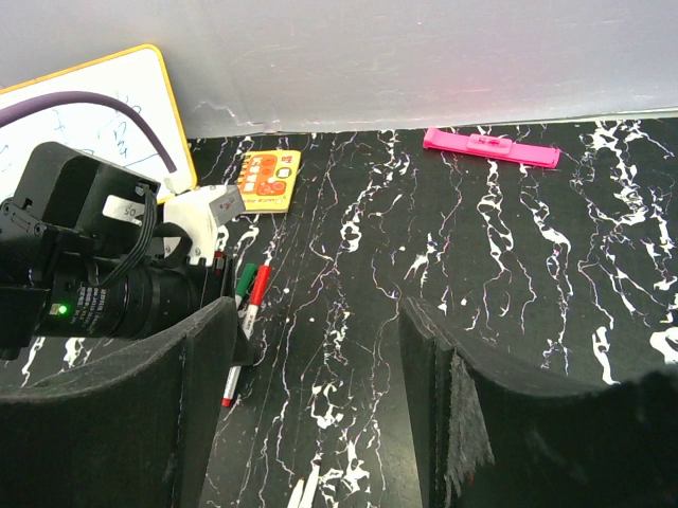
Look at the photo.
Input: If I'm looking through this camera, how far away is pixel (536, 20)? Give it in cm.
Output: About 44.7 cm
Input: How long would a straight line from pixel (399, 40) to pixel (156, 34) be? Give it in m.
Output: About 0.319 m
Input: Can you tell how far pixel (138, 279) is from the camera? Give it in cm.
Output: About 29.1 cm
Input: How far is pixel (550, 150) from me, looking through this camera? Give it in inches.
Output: About 19.0 in
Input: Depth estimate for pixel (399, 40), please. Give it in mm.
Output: About 490 mm
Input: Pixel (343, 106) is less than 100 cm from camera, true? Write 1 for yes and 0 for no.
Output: 1
